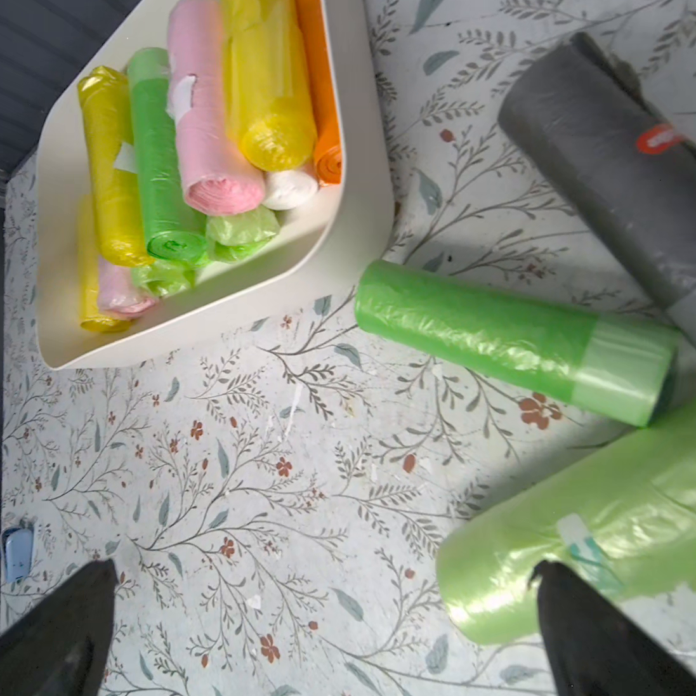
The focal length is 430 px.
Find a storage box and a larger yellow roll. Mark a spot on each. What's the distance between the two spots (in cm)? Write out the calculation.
Storage box: at (333, 236), depth ≈ 22.1 cm
Larger yellow roll: at (269, 115), depth ≈ 24.2 cm
Offset in the image plane ≈ 7.7 cm
Depth offset = 24.2 - 22.1 = 2.1 cm
Total distance = sqrt(offset in the image plane^2 + depth offset^2) = sqrt(7.7^2 + 2.1^2) = 8.0 cm
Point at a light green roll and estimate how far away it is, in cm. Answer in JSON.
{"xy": [688, 503], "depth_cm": 15.1}
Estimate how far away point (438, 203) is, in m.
0.266
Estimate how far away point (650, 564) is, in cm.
15.5
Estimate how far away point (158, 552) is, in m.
0.401
